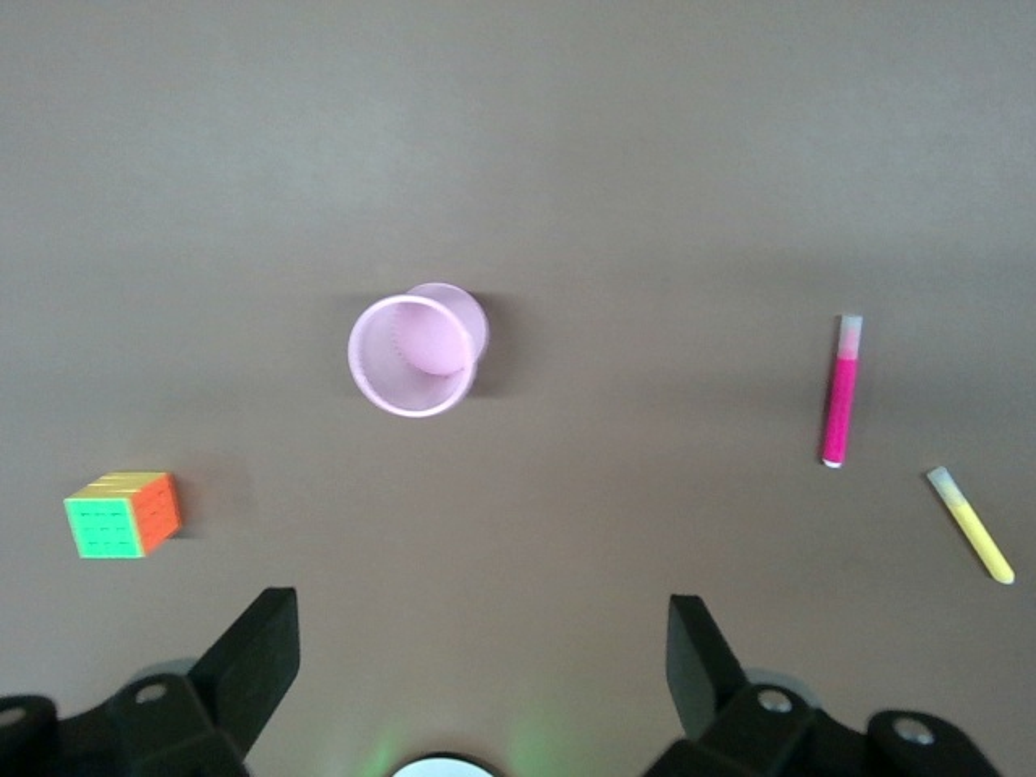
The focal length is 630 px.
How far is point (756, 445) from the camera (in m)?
0.551
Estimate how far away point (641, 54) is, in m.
0.468
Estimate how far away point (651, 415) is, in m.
0.550
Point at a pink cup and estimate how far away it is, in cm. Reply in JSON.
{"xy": [418, 340], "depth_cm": 54.1}
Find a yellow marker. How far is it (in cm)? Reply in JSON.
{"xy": [962, 510], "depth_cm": 54.7}
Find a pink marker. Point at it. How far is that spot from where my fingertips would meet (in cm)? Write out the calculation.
Where the fingertips would meet: at (483, 632), depth ≈ 16.4 cm
Pink marker: at (844, 381), depth ≈ 51.9 cm
Forward = object depth − fingertip depth = 51.9 − 16.4 = 35.5 cm
Right of the fingertips ≈ 27.8 cm
Down from the fingertips ≈ -7.4 cm
Total distance = √(forward² + right² + down²) = √(35.5² + 27.8² + (-7.4)²) = 45.7 cm
